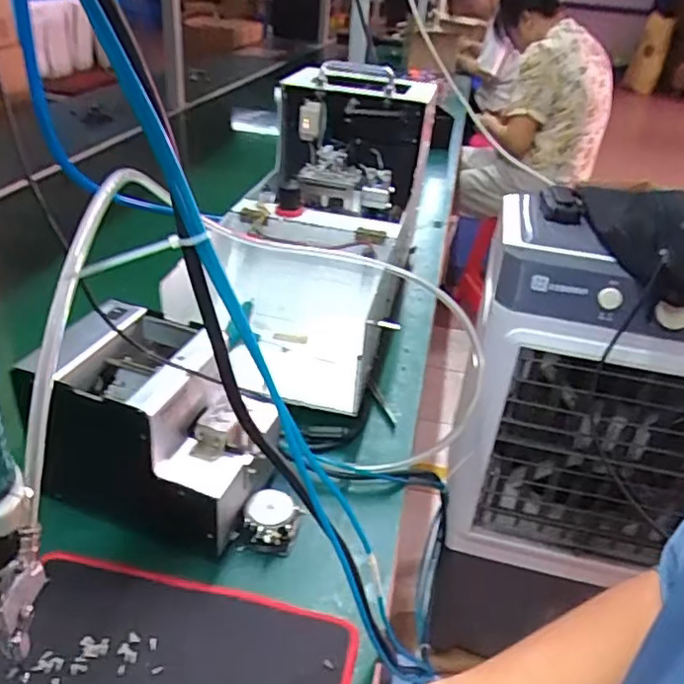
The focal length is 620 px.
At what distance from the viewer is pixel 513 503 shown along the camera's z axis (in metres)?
0.965

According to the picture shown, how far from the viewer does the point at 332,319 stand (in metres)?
0.755

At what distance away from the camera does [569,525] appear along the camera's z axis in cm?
95.1

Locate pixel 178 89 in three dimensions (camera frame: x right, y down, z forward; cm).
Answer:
(-40.4, -62.4, 152.2)

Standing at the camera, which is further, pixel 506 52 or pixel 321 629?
pixel 506 52

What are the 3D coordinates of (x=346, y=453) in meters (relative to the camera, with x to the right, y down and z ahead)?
(0.005, 0.115, 0.639)

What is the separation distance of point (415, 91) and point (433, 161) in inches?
22.66

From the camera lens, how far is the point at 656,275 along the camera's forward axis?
27.28 inches

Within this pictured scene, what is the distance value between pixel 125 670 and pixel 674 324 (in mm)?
668

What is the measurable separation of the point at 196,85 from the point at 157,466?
5.349 feet

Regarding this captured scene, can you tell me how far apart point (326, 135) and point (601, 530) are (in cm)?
72.1

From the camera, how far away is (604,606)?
16.30 inches

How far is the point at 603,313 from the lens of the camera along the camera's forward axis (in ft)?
2.437

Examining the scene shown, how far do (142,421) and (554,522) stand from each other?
727 millimetres

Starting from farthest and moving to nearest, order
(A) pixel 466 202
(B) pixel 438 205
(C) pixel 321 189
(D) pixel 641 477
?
(A) pixel 466 202 > (B) pixel 438 205 > (D) pixel 641 477 > (C) pixel 321 189

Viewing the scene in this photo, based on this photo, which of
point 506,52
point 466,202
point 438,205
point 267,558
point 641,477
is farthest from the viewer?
point 506,52

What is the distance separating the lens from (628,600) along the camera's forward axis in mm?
409

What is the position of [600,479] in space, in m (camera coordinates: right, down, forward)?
(0.370, 0.198, 0.883)

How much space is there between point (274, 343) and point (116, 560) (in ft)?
1.018

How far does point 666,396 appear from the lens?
77.8cm

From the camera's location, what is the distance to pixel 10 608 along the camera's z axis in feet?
0.975

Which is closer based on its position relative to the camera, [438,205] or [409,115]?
[409,115]
